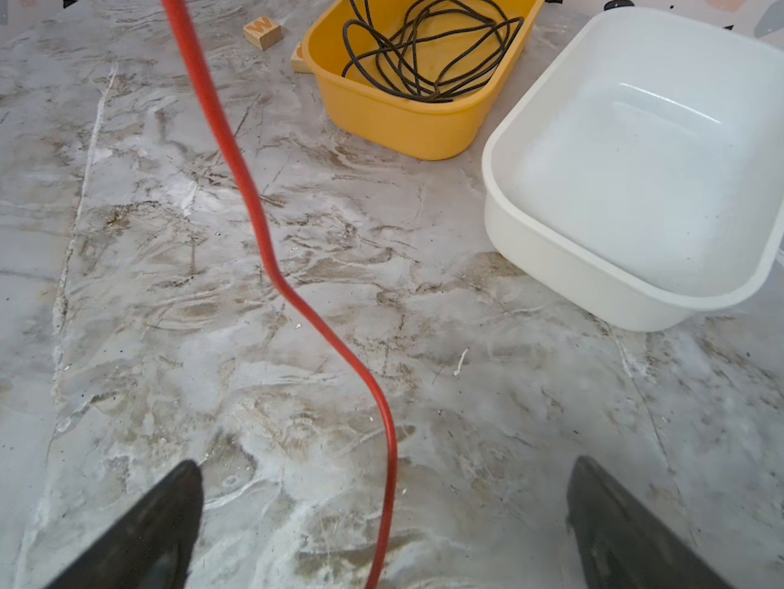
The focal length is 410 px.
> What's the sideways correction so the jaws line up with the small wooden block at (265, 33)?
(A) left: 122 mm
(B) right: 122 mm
(A)
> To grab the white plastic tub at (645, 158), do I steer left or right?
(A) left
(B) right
(B)
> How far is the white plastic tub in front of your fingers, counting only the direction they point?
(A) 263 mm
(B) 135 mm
(A)
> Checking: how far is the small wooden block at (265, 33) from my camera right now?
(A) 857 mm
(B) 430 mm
(B)
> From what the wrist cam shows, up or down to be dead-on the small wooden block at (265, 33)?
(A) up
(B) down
(A)
